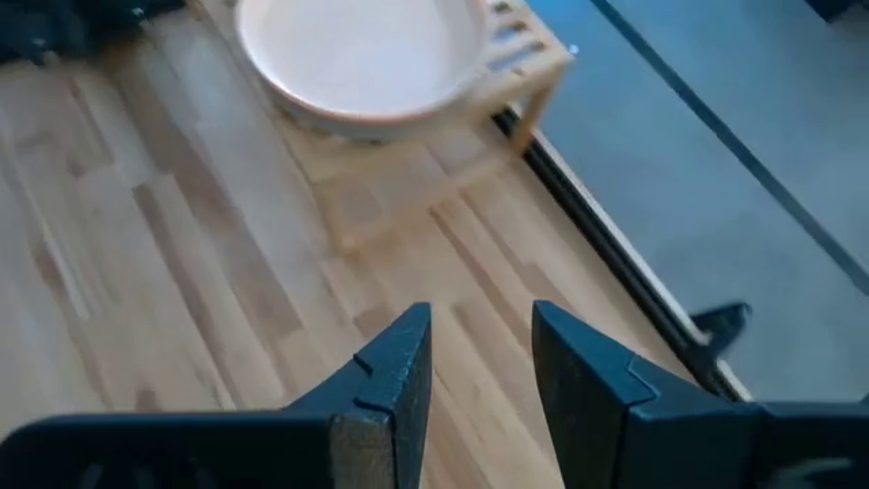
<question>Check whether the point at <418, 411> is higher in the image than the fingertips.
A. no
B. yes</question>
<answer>A</answer>
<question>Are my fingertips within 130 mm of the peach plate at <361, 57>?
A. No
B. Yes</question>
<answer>A</answer>
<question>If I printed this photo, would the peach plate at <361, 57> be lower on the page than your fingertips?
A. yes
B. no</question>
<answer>B</answer>
